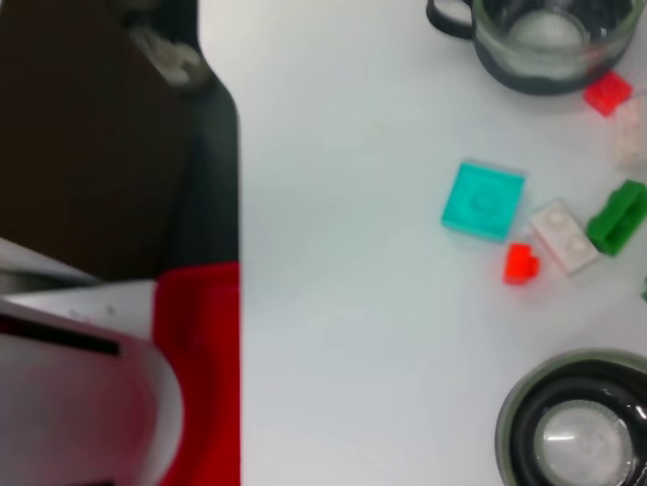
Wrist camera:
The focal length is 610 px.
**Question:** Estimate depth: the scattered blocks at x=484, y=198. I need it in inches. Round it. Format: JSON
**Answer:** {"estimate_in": 12}

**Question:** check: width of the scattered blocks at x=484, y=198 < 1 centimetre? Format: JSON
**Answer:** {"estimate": false}

